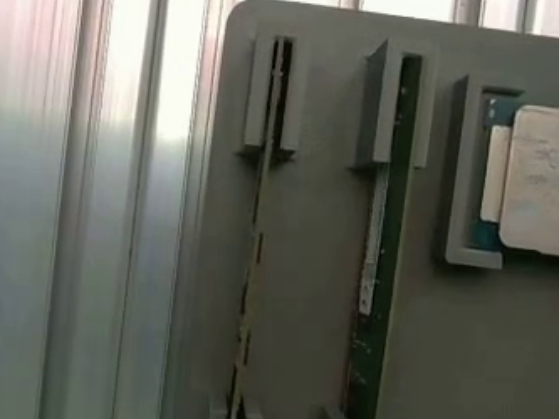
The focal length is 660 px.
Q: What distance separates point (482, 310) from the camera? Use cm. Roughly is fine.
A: 21 centimetres
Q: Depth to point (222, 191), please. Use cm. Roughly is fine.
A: 21 centimetres
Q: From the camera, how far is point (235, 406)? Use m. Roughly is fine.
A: 0.19 metres
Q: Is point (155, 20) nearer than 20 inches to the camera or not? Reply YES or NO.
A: YES
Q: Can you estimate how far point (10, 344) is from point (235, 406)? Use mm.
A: 79 millimetres
